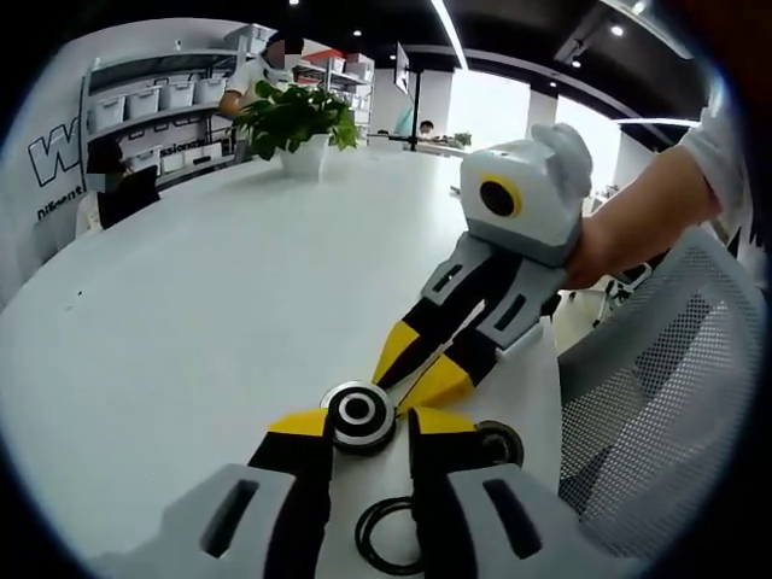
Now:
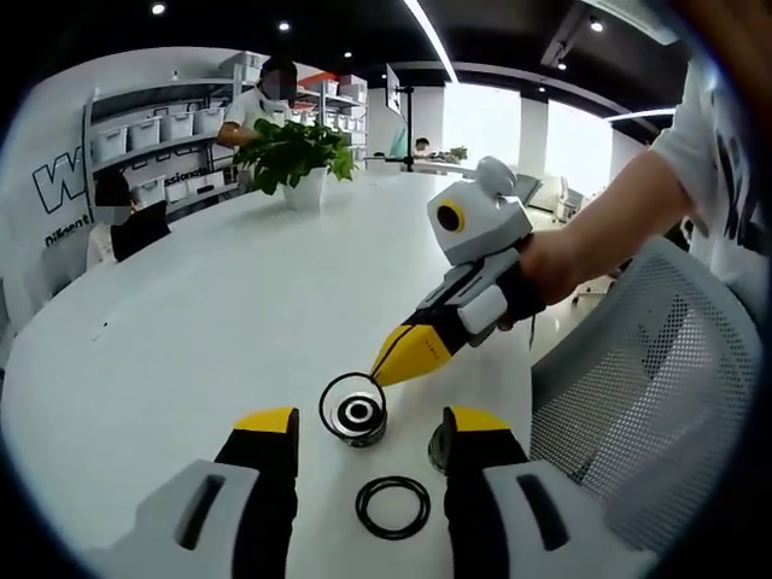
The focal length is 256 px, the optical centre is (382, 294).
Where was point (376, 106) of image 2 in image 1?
[383, 86]
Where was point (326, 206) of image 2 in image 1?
[326, 178]
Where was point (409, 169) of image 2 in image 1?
[413, 149]
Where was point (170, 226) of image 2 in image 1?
[161, 193]
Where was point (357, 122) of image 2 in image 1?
[362, 100]
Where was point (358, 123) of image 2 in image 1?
[363, 102]
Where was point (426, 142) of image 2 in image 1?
[430, 126]
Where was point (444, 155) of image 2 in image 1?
[448, 139]
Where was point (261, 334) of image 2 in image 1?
[242, 307]
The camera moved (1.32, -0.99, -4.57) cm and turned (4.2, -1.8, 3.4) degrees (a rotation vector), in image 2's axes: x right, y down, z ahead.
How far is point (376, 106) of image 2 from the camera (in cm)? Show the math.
Same point in image 1: (383, 86)
Lens distortion: too large to triangulate
Depth by eye ≈ 432.6 cm
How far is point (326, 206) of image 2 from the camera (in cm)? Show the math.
Same point in image 1: (326, 178)
Lens distortion: too large to triangulate
Depth by eye ≈ 74.9 cm
